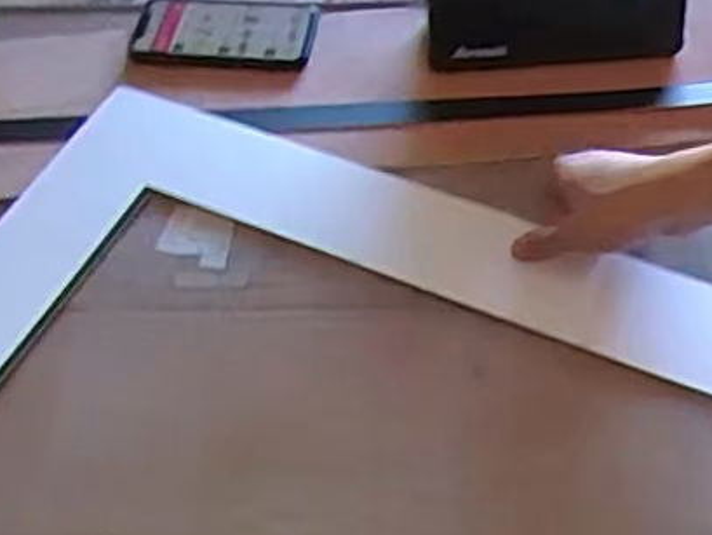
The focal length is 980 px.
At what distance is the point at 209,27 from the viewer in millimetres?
818

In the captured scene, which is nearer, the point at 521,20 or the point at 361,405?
the point at 361,405

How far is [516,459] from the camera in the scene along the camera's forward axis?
594mm

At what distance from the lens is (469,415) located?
2.010 feet

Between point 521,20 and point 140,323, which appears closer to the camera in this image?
point 140,323

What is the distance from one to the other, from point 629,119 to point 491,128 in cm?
10.5

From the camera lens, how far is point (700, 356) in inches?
24.02

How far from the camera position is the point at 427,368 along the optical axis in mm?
632

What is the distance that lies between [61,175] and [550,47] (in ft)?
1.266

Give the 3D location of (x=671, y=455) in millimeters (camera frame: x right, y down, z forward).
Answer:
(188, 112, 583)

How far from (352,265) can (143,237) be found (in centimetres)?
15.2

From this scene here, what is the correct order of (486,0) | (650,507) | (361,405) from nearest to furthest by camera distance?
(650,507), (361,405), (486,0)

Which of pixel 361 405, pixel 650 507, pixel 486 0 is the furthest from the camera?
pixel 486 0

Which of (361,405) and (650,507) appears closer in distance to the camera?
(650,507)

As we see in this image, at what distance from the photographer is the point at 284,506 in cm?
58.6

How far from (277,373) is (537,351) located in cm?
16.9

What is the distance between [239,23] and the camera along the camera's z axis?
82.0 cm

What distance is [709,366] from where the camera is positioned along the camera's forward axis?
60.7 centimetres

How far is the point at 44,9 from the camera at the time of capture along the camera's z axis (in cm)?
87.3

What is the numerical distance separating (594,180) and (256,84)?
0.315m

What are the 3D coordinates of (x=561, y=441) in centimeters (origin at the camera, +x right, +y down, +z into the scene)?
(12.5, 10.6, 59.7)

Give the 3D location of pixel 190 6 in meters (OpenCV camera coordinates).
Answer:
(-0.140, -0.221, 0.832)

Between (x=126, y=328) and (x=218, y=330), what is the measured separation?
0.062 meters
